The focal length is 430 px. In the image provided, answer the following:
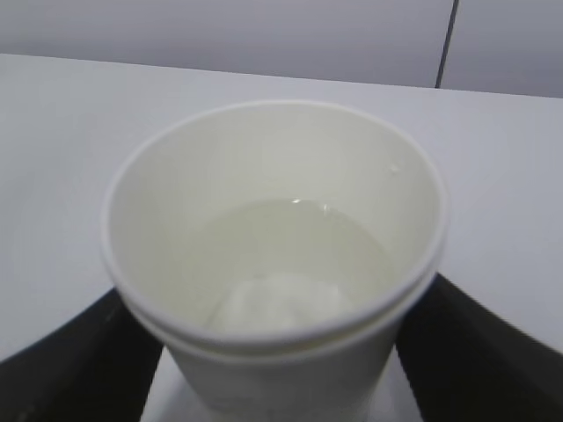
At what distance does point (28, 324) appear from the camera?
0.563ft

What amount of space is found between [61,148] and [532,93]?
1.167ft

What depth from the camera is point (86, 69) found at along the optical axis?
0.365m

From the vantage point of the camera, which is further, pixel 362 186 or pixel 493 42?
pixel 493 42

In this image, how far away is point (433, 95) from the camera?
0.315 meters

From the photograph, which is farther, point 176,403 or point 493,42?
point 493,42

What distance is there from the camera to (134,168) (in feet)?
0.329

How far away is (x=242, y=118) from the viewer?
0.118 metres

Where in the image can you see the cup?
(272,264)

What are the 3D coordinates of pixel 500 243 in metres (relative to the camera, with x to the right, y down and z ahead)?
(0.099, 0.022, 0.200)

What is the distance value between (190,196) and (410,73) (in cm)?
29.0

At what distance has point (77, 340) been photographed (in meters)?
0.080

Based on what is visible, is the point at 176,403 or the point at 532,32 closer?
the point at 176,403

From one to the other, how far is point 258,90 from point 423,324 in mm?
258

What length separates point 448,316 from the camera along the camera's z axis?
0.289 ft

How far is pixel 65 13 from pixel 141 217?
0.364 metres

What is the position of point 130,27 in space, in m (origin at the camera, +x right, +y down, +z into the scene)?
(-0.134, -0.147, 0.383)

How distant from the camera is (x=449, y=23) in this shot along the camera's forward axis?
33.1 centimetres
